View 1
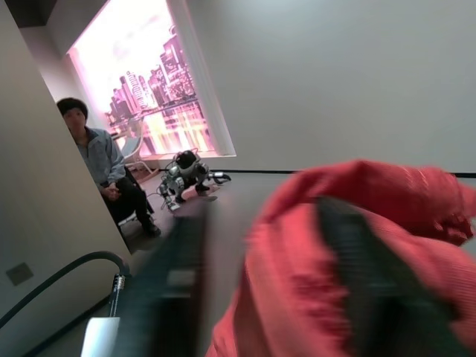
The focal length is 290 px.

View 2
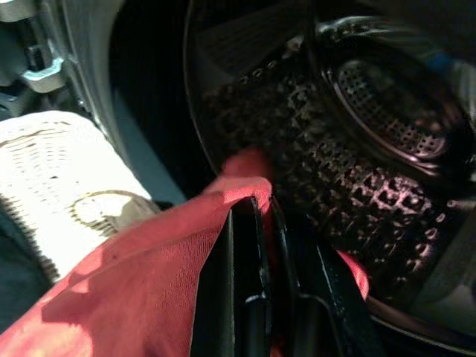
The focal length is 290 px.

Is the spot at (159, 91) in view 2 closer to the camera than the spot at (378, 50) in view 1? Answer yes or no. Yes.
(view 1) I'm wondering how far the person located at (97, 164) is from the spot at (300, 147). 1.55 m.
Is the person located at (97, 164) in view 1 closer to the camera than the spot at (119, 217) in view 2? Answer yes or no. No.
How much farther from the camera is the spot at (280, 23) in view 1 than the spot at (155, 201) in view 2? 1.72 m.
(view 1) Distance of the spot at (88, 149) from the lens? 2.01 m.
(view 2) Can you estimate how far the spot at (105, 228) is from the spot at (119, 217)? 0.02 m.
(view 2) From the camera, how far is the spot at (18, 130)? 0.24 m.
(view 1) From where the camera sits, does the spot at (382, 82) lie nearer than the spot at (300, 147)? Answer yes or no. Yes.
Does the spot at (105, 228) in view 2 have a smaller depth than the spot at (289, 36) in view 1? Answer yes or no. Yes.
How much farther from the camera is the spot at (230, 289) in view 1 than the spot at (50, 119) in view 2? 1.19 m.
